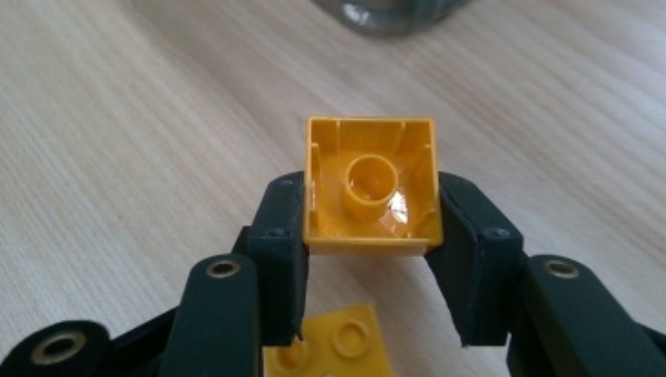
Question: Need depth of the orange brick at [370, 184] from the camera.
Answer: about 99 mm

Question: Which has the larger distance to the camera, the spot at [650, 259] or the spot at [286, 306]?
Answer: the spot at [650, 259]

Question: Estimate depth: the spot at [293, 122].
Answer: about 150 mm

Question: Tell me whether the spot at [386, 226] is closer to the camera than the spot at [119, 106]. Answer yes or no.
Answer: yes

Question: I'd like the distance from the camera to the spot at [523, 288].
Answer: about 69 mm

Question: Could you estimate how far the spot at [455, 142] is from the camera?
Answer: about 143 mm

